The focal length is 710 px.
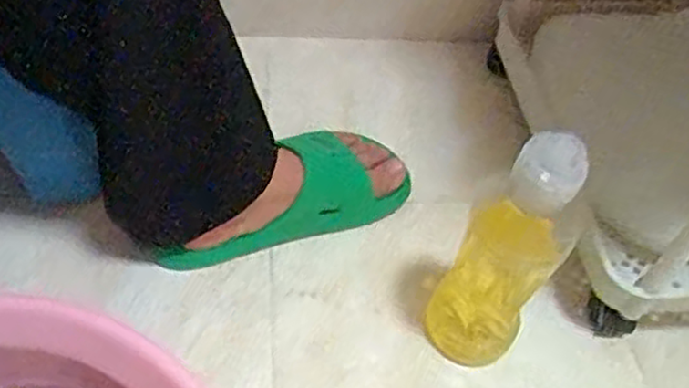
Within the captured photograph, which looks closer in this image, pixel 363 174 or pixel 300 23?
pixel 363 174

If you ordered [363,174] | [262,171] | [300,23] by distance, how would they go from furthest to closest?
[300,23]
[363,174]
[262,171]

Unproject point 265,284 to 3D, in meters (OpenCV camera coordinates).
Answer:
(-0.070, 0.076, 0.619)

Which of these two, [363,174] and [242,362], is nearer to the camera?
[242,362]

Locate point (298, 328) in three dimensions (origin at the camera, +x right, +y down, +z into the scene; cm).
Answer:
(-4.1, 10.9, 59.9)

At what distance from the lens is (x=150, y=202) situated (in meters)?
0.572

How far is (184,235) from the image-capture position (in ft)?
1.941

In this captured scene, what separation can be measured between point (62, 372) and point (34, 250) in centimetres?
15.7

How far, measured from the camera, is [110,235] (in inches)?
23.26

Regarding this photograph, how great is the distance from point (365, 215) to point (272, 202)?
11.1cm

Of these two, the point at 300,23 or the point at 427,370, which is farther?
the point at 300,23

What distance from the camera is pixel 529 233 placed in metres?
0.499

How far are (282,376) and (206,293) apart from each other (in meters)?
0.096

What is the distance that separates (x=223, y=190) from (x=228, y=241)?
0.197 feet

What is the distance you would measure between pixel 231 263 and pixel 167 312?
0.070m

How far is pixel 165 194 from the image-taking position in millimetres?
569

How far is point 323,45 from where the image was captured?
81.0 centimetres

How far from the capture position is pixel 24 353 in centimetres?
46.1

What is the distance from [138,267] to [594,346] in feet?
1.258

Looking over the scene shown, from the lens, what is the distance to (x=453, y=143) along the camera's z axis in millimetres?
797

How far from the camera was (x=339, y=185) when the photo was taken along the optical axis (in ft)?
2.144

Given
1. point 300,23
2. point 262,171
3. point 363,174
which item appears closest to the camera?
point 262,171

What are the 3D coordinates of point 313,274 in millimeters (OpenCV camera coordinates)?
(-30, 68, 628)
